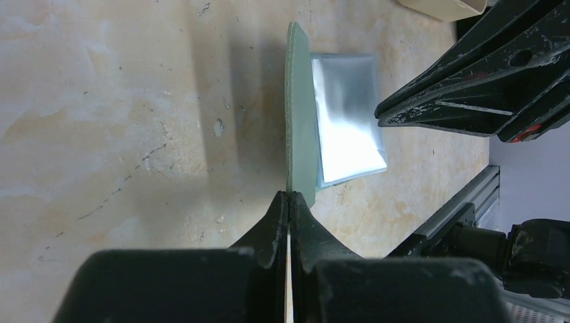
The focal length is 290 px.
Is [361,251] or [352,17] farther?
[361,251]

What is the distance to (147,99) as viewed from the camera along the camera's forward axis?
0.456 feet

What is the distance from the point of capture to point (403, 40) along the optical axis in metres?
0.31

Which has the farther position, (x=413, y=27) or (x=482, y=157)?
(x=482, y=157)

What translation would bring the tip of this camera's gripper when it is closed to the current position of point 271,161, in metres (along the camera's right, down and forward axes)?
(-0.012, -0.019, 0.045)

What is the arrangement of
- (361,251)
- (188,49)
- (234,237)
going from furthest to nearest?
1. (361,251)
2. (234,237)
3. (188,49)

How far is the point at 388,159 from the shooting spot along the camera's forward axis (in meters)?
0.30

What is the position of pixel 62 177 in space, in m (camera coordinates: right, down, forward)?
(-0.094, 0.006, 0.118)

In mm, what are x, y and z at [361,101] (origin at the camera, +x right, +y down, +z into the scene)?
(56, -47, 228)

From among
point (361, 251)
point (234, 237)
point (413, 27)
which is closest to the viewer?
point (234, 237)

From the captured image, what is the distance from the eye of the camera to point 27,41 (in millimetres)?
109

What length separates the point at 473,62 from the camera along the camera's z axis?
0.538ft

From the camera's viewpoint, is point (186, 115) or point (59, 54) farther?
point (186, 115)

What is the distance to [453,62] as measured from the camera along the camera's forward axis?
16.8 centimetres

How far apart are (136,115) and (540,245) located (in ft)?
1.44

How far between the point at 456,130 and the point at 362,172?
2.84 inches

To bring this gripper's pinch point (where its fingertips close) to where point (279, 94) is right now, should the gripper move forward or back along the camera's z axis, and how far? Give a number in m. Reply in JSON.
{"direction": "forward", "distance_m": 0.046}

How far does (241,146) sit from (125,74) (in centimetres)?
7.2

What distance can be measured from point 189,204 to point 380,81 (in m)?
0.21

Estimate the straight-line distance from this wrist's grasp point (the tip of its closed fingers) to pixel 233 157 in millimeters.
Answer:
47

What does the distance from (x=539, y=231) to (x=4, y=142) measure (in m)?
0.49

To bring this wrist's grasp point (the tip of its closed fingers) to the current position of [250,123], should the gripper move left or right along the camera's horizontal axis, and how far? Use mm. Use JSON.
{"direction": "left", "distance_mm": 24}

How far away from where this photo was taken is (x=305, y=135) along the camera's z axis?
0.502ft

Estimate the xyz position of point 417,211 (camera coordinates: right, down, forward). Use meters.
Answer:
(0.158, 0.062, 0.358)

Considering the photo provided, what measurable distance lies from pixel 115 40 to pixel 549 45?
0.20 m

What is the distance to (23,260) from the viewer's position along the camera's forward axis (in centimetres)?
11.1

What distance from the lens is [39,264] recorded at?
0.376ft
